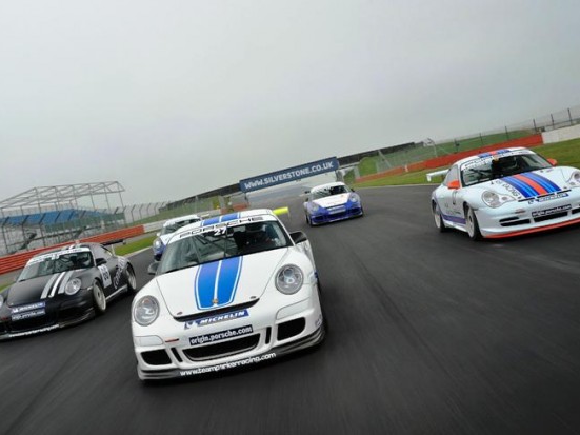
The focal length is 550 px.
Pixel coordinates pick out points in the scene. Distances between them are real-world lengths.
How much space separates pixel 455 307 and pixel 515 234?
3224mm

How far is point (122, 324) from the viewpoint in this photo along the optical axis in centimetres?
724

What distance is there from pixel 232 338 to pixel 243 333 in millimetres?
97

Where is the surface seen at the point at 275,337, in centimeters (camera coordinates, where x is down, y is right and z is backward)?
(94, -12, -431)

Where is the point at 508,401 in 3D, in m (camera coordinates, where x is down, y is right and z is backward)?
(1.02, 1.21, -3.09)

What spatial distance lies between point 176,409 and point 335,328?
1845 millimetres

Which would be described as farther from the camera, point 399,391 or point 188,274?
point 188,274

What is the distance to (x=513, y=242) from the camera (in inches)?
317

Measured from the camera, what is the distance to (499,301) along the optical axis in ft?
17.1

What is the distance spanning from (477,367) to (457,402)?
0.58 m

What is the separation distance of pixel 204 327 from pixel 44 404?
155 centimetres

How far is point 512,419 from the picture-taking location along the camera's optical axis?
2879mm

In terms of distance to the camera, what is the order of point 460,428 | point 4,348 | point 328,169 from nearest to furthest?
point 460,428
point 4,348
point 328,169

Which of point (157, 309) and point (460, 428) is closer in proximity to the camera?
point (460, 428)

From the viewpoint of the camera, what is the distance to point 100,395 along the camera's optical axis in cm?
444

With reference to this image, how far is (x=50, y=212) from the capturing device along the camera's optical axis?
36.5 m

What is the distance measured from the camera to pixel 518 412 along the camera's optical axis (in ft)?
9.68

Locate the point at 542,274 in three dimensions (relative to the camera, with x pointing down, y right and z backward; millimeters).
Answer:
(601, 2665, -5927)

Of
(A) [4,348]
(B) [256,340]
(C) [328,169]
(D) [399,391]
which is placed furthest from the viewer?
(C) [328,169]

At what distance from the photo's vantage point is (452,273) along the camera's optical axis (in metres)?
6.80

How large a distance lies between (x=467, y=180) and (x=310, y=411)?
644 cm

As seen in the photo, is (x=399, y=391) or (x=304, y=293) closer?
(x=399, y=391)

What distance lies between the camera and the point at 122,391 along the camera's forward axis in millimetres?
4455
